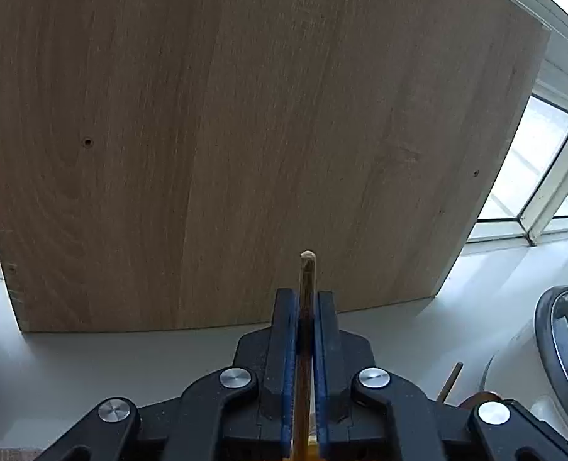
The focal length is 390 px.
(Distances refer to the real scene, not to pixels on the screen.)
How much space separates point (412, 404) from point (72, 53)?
267 millimetres

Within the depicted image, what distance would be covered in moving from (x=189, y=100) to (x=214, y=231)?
121 millimetres

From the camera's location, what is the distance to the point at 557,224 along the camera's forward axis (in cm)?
89.1

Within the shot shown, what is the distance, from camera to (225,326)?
0.42m

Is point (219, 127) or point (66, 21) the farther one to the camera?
point (219, 127)

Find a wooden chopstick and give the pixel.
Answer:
(302,404)

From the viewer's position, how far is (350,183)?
36.5cm

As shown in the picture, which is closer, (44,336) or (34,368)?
(34,368)

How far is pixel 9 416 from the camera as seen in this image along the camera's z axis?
0.26 m

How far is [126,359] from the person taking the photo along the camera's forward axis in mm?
350

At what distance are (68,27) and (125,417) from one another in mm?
243

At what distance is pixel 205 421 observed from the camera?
66 millimetres

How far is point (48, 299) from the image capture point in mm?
315

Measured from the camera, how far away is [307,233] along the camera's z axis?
38.1cm

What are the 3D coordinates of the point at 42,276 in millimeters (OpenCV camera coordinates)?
(-217, 44, 299)

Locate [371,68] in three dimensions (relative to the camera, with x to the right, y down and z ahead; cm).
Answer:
(7.3, -13.5, 29.9)

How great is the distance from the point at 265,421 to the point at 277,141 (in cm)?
26.3

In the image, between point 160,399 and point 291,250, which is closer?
point 160,399
